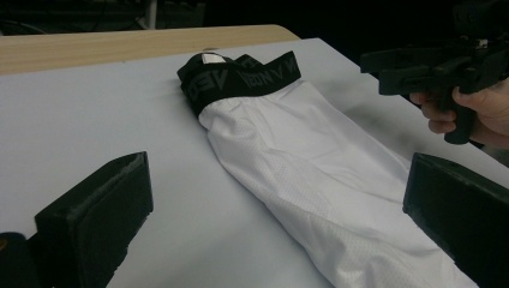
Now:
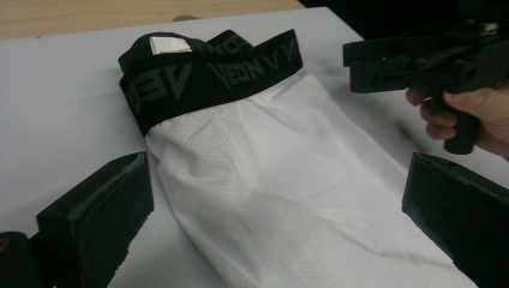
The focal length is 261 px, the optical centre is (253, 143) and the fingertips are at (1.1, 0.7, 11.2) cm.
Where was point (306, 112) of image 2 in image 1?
[305, 106]
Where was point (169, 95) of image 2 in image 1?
[216, 87]
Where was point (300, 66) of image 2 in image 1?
[299, 76]
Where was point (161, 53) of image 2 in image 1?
[209, 63]
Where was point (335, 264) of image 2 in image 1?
[330, 193]
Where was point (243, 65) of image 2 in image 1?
[258, 75]
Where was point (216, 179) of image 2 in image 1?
[247, 136]
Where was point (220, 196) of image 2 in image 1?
[250, 145]
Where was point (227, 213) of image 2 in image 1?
[255, 155]
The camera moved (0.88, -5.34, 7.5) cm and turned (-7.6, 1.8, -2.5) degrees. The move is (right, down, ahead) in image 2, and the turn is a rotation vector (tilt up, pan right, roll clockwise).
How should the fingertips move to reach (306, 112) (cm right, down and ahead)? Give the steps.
In image 1: (305, 106)
Lens distortion: small
Corrected for the turn = (305, 106) rotated by (7.6, -1.8, 2.5) degrees = (300, 72)
Disparity in y = 72 - 112 = -40 px
Pixels from centre = 72 - 143 = -71 px
Depth = (focal length * move down - pixels from centre * move ahead) / disparity = (261 * (-5.34) - (-71) * 7.5) / (-40) = (-1393.74 - (-532.5)) / (-40) = -861.24 / (-40) = 21.5 cm
Right of the camera = (x - centre x) * depth / focal length = (306 - 253) * 21.5 / 261 = 4.4 cm
Down from the camera = (y - centre y) * depth / focal length = (112 - 143) * 21.5 / 261 = -2.6 cm
From the fingertips = (right, down, depth) - fingertips = (4.4, -2.6, 21.5) - (1.1, 0.7, 11.2) = (3.3, -3.3, 10.3) cm
Would closing now pinch that exact spot? no
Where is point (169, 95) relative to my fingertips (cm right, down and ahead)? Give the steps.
In image 1: (216, 87)
Lens distortion: small
Corrected for the turn = (216, 87) rotated by (7.6, -1.8, 2.5) degrees = (209, 47)
Disparity in y = 47 - 95 = -48 px
Pixels from centre = 47 - 143 = -96 px
Depth = (focal length * move down - pixels from centre * move ahead) / disparity = (261 * (-5.34) - (-96) * 7.5) / (-48) = (-1393.74 - (-720)) / (-48) = -673.74 / (-48) = 14.0 cm
Right of the camera = (x - centre x) * depth / focal length = (169 - 253) * 14.0 / 261 = -4.5 cm
Down from the camera = (y - centre y) * depth / focal length = (95 - 143) * 14.0 / 261 = -2.6 cm
From the fingertips = (right, down, depth) - fingertips = (-4.5, -2.6, 14.0) - (1.1, 0.7, 11.2) = (-5.6, -3.3, 2.8) cm
Would closing now pinch that exact spot? no
